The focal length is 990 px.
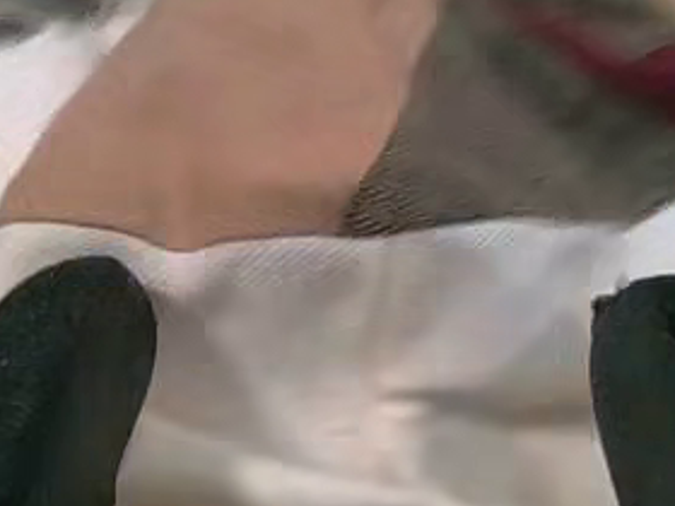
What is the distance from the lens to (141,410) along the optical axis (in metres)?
0.111

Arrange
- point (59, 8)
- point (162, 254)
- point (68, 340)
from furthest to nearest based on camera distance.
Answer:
point (59, 8) > point (162, 254) > point (68, 340)

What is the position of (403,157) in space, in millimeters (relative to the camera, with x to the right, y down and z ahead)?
(8, -12, 121)

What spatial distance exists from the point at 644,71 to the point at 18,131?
0.095 m

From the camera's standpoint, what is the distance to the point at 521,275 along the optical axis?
0.392ft

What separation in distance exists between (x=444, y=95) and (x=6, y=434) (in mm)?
79

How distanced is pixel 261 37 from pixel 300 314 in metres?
0.039

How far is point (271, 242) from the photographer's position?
0.114 m

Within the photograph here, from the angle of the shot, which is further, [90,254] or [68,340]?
[90,254]

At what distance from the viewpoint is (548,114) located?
14.0cm

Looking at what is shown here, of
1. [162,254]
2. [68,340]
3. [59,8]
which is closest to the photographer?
[68,340]

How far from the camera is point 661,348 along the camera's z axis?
8.9 cm

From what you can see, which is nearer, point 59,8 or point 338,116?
point 338,116

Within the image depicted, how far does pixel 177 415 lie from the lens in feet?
0.403

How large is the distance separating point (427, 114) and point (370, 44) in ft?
0.043

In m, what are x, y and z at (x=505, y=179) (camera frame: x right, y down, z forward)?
(0.021, -0.009, 0.127)

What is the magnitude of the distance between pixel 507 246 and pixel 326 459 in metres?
0.035

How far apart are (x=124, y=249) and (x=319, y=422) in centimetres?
3.3

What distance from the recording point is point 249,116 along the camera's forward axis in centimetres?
12.3

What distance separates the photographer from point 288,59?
0.129 meters

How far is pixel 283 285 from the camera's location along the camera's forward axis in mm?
115

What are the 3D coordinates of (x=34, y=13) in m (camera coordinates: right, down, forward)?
(-0.103, -0.081, 0.325)
